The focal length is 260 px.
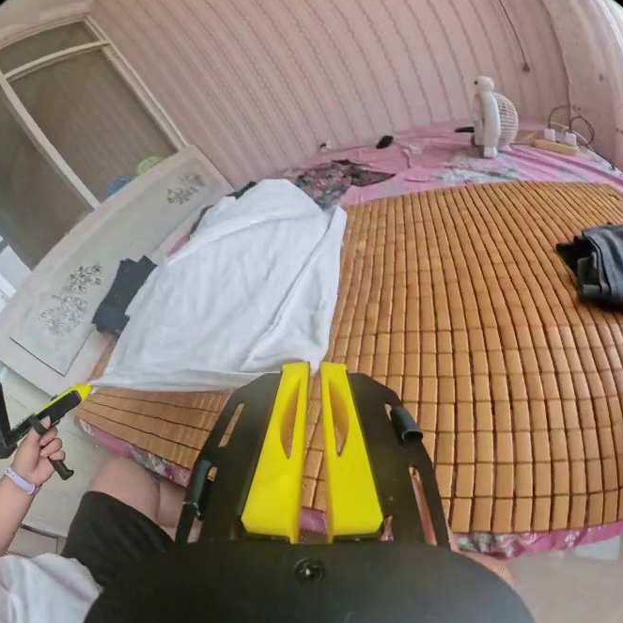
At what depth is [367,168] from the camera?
101.3cm

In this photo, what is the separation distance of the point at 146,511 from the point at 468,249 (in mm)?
842

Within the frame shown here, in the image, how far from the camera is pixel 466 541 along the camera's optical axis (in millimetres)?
181

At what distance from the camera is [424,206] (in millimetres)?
635

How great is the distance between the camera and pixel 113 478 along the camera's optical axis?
15.37 inches

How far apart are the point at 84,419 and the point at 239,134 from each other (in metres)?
1.946

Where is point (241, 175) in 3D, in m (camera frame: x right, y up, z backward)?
(-0.525, 1.070, -1.896)

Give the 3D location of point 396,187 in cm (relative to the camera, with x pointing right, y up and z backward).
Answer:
(26.7, 40.6, -79.0)

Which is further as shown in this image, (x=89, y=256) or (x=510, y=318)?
(x=89, y=256)

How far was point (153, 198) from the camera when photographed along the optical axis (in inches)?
54.71

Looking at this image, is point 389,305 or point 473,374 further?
point 389,305

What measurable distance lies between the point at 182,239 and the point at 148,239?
21.1cm

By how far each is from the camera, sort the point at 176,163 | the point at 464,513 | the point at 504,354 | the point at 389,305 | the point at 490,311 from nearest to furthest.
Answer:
the point at 464,513, the point at 504,354, the point at 490,311, the point at 389,305, the point at 176,163

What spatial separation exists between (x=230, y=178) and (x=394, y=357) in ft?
6.787

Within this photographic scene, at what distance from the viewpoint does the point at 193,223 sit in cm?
157.6

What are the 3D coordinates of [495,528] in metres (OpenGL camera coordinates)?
(0.190, -0.205, -0.162)

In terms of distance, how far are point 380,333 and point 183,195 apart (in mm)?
1704

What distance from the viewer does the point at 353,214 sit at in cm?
75.2

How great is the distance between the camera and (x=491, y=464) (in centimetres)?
21.0

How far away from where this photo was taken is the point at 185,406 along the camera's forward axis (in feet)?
1.560

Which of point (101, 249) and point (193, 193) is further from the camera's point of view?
point (193, 193)

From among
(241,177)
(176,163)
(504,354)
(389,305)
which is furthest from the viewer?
(241,177)

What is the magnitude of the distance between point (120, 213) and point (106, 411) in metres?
1.114
